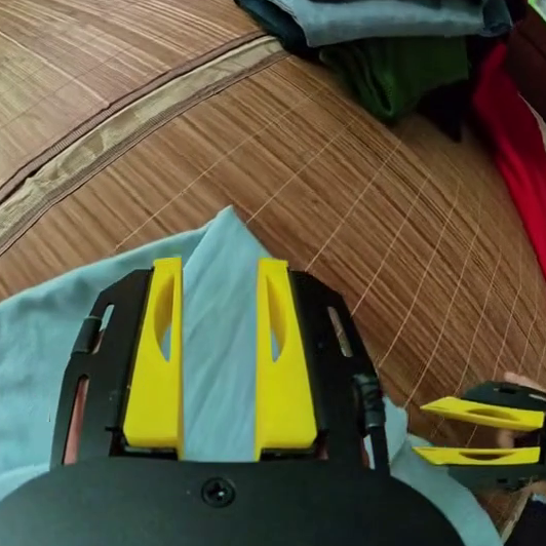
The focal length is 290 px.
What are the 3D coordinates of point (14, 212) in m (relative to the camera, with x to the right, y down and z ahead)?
(-0.207, -0.049, 0.170)

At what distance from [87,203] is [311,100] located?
28.1cm

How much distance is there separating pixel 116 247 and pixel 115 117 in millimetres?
138

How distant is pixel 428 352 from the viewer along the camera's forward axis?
0.279 m

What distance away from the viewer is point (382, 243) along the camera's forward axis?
0.291 metres

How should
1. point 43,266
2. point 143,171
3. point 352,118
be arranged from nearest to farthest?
1. point 43,266
2. point 143,171
3. point 352,118

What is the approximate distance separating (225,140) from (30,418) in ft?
0.940

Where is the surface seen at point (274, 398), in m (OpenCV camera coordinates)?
(0.001, 0.032, 0.072)

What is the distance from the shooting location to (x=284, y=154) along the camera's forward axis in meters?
0.277

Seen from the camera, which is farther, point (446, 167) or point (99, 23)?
point (446, 167)

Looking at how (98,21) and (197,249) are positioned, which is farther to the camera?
(98,21)

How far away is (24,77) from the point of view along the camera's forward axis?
0.202m

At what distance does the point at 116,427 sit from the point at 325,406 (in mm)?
53

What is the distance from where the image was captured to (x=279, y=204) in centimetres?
25.7

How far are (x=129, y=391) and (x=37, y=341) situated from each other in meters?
0.148

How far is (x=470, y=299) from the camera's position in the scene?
32.6 centimetres

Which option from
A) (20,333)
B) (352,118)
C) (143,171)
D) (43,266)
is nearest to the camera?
(20,333)

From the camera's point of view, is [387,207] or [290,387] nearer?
[290,387]

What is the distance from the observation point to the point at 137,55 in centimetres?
25.7

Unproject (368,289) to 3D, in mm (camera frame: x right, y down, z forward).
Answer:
(91, 16, 268)

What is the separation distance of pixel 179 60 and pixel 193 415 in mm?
365

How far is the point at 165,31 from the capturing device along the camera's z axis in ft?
0.934

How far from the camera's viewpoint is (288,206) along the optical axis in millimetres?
260
